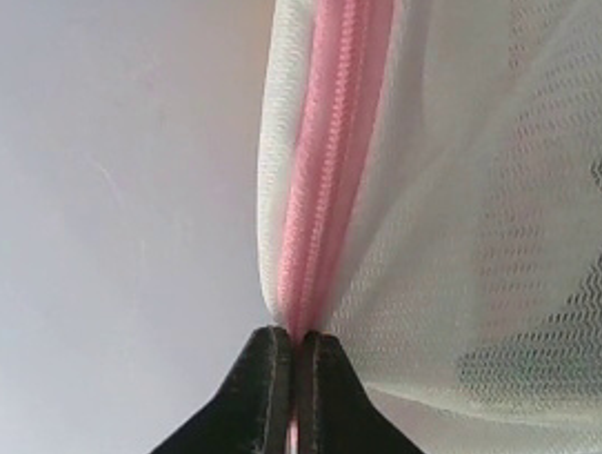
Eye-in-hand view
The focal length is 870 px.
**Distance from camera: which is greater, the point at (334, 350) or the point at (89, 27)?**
the point at (89, 27)

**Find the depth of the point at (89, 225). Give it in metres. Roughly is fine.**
0.86 m

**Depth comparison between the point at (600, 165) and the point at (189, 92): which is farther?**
the point at (189, 92)

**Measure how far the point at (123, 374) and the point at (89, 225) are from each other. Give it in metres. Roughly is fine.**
0.15 m

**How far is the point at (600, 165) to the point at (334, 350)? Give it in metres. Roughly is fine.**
0.07 m

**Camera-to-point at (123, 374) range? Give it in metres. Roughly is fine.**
0.86 m

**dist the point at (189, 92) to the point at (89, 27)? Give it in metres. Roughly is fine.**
0.12 m

